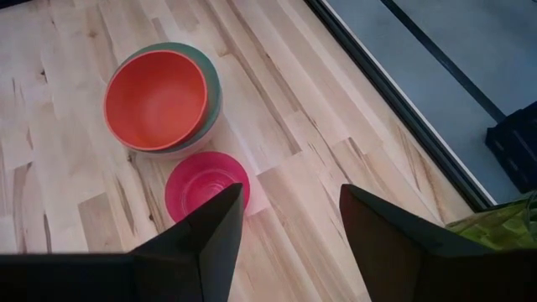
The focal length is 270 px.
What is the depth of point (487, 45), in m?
1.632
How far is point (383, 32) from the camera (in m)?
1.664
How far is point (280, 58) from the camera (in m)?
0.528
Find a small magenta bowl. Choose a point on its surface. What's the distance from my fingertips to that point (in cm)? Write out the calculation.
Where the fingertips would meet: at (293, 198), depth ≈ 10.9 cm
Small magenta bowl: at (205, 184), depth ≈ 42.3 cm
Forward = object depth - fingertip depth = 42.3 - 10.9 = 31.4 cm
Right of the fingertips ≈ -10.6 cm
Down from the fingertips ≈ 3.3 cm
Distance = sqrt(forward^2 + right^2 + down^2) = sqrt(31.4^2 + (-10.6)^2 + 3.3^2) = 33.3 cm
